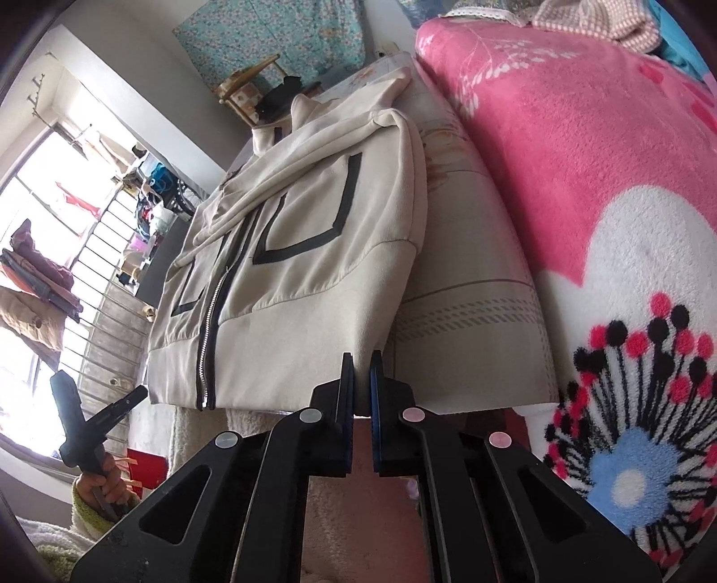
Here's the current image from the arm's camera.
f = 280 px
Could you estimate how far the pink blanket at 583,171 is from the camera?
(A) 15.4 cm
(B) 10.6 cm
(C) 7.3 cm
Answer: (B) 10.6 cm
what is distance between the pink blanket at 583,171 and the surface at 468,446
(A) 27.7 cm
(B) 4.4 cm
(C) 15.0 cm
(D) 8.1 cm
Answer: (C) 15.0 cm
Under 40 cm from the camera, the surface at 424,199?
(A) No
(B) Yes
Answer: (B) Yes
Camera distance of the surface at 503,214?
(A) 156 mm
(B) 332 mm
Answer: (A) 156 mm
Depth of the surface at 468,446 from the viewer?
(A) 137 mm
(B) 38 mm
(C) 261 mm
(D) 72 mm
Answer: (D) 72 mm
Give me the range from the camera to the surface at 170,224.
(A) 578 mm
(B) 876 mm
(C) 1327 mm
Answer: (C) 1327 mm
